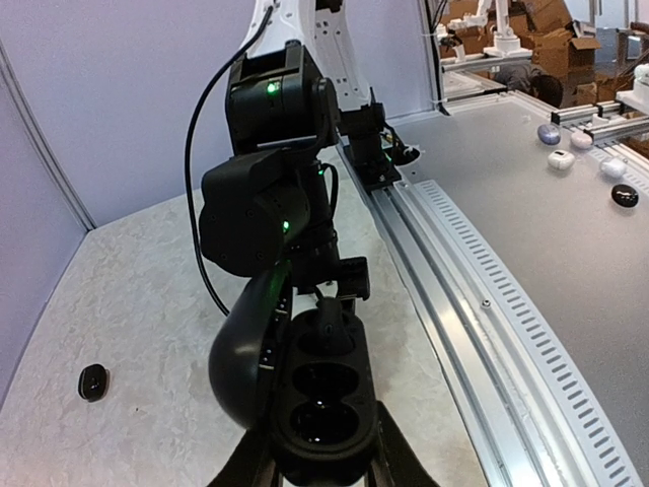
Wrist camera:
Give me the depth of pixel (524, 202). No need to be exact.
0.47 meters from the camera.
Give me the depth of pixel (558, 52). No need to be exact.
2.80 meters from the camera.
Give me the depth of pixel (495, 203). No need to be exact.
0.48 meters from the camera.
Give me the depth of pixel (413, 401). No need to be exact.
0.29 meters from the camera.
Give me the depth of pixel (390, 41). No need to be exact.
0.71 meters from the camera.
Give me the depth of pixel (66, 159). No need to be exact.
0.74 meters from the camera.
